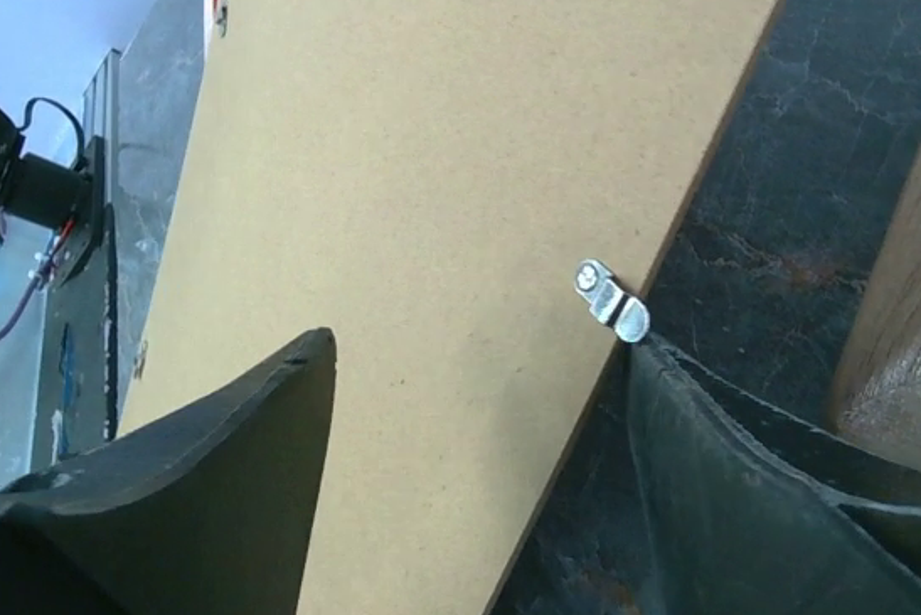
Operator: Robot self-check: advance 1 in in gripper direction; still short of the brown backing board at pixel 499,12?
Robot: yes
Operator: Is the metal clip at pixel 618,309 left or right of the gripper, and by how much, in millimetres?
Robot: right: 26 mm
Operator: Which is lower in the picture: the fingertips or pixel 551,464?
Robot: pixel 551,464
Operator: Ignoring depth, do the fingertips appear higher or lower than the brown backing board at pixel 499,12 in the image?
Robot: lower
